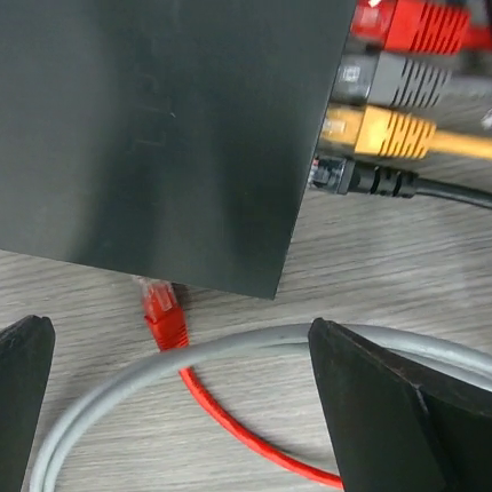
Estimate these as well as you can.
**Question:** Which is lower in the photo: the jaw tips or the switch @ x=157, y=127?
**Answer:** In the photo, the jaw tips appear lower than the switch @ x=157, y=127.

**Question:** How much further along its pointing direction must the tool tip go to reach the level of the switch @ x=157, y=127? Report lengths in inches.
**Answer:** It's 1.4 in.

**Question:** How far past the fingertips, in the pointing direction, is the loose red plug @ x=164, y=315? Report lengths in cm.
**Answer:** About 1.8 cm.

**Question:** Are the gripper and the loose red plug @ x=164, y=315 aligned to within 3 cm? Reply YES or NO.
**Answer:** YES

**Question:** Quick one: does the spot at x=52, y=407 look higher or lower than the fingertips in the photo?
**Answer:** In the photo, the spot at x=52, y=407 appears lower than the fingertips.

